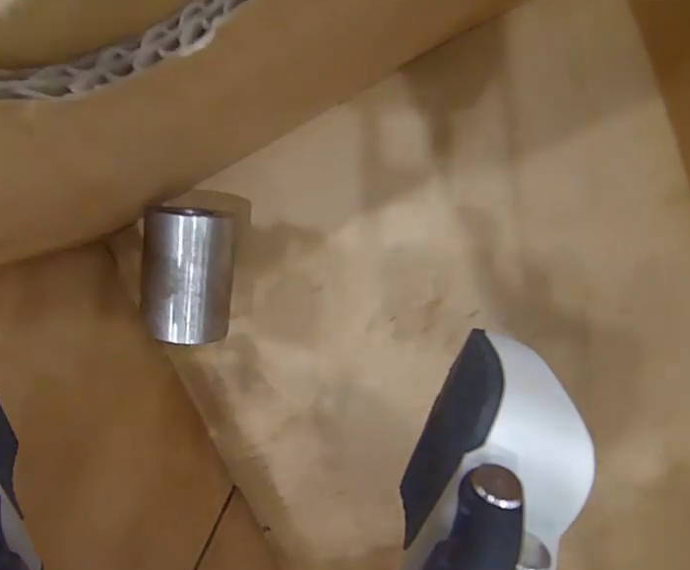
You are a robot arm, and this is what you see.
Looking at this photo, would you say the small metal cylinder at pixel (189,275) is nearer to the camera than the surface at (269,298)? Yes
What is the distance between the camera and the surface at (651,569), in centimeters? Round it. About 24 centimeters from the camera.
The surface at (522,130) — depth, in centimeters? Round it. That's 20 centimeters.
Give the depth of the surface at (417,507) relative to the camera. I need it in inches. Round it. Its depth is about 4 inches.
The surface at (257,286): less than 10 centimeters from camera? No
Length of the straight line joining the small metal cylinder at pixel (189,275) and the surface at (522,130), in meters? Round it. ~0.14 meters
